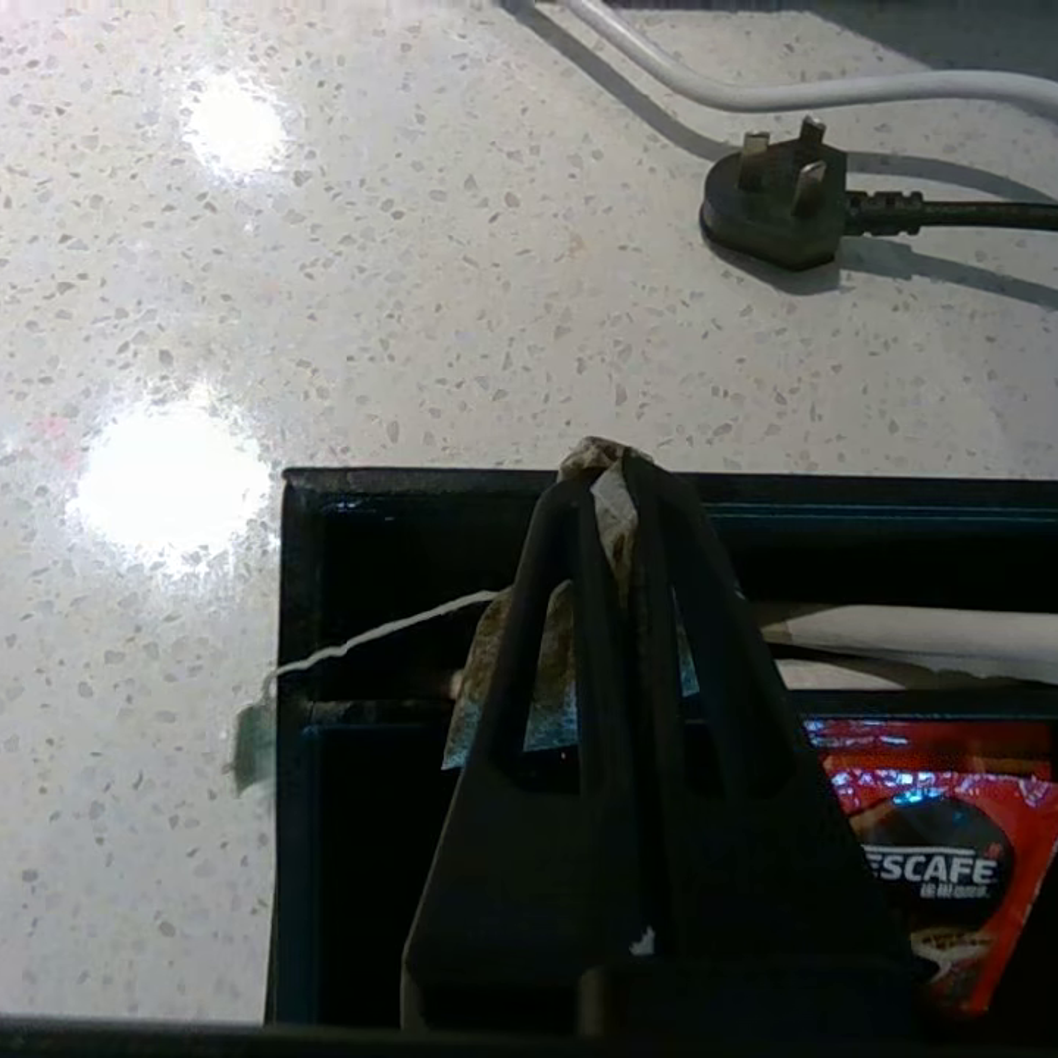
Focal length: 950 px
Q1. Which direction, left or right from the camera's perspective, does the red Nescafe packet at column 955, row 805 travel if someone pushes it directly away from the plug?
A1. right

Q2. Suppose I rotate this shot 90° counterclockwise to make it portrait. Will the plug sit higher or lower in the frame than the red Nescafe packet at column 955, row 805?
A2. lower

